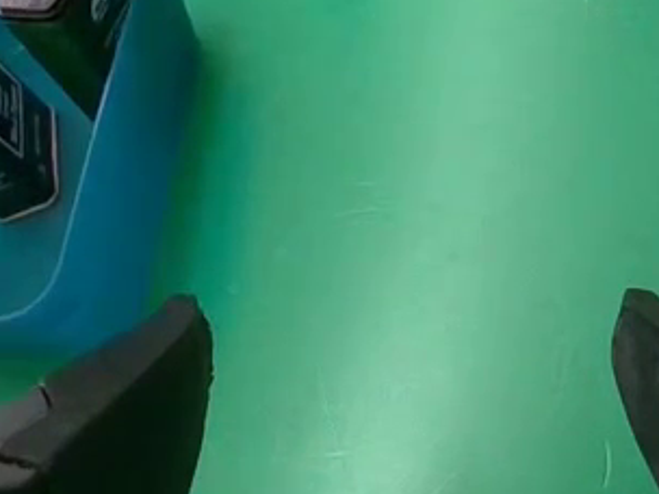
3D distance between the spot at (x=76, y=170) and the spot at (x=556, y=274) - 21.9 centimetres
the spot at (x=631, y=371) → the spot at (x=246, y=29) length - 29.0 centimetres
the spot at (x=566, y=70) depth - 29.3 centimetres
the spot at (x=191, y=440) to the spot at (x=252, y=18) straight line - 28.9 centimetres
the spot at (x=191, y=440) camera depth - 9.6 centimetres
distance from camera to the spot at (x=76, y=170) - 33.0 centimetres
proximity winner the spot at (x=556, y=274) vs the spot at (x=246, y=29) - the spot at (x=556, y=274)
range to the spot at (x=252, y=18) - 34.8 centimetres
